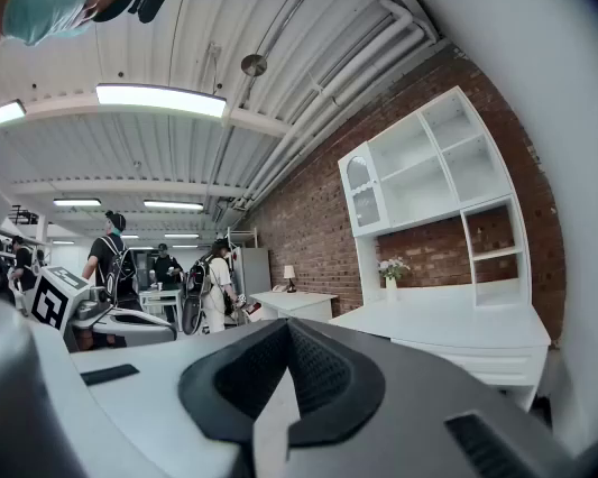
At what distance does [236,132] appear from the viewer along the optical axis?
2.031m

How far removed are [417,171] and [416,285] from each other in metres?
0.831

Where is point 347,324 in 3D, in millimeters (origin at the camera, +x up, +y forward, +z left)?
(-480, 880, -275)

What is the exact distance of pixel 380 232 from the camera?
122.1cm

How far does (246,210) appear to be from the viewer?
3866mm

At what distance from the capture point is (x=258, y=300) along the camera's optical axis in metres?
2.073

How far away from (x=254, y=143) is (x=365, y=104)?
1.624 meters

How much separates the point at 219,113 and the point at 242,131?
0.800 m

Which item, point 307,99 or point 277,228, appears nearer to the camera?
point 307,99

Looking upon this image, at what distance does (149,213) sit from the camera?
377.7 centimetres

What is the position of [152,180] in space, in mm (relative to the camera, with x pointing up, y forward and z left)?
(1169, 2525, 2877)

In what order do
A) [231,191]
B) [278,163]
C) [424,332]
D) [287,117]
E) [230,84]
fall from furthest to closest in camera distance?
[231,191]
[278,163]
[287,117]
[230,84]
[424,332]

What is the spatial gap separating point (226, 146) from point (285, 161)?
989mm

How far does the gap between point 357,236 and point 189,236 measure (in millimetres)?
5254

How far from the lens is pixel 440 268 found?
1012 mm

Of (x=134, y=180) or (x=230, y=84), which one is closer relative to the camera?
(x=230, y=84)

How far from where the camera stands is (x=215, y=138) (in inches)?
80.01

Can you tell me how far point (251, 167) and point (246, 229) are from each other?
1.908m

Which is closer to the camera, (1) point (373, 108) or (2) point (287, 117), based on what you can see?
(1) point (373, 108)

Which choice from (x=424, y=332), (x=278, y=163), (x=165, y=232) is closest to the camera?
(x=424, y=332)

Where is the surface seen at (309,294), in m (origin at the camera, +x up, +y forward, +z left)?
(-0.708, 2.097, -0.133)

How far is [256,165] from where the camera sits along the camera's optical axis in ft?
9.417

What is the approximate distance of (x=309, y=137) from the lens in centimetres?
184.8
